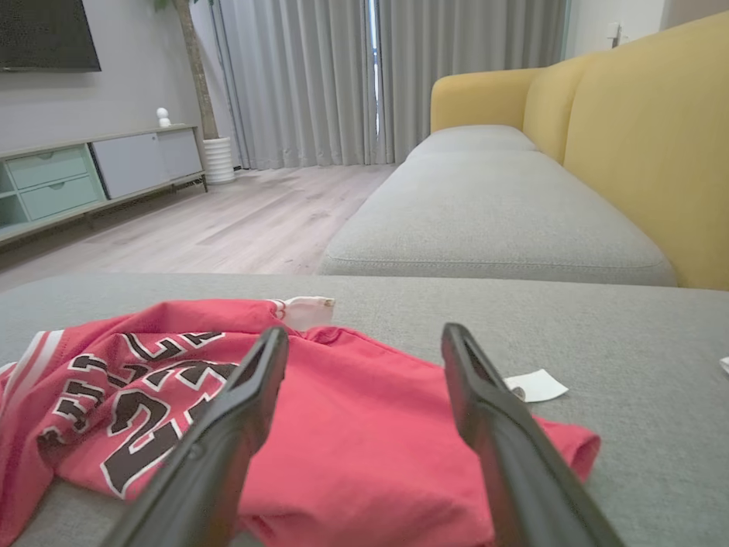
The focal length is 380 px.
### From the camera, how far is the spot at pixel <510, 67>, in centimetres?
313

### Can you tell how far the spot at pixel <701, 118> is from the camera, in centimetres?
56

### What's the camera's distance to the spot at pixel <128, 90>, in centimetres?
268

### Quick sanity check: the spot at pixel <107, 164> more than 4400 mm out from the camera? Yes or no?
No.

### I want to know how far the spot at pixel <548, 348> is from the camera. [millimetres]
282

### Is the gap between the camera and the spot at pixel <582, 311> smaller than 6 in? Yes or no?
No.

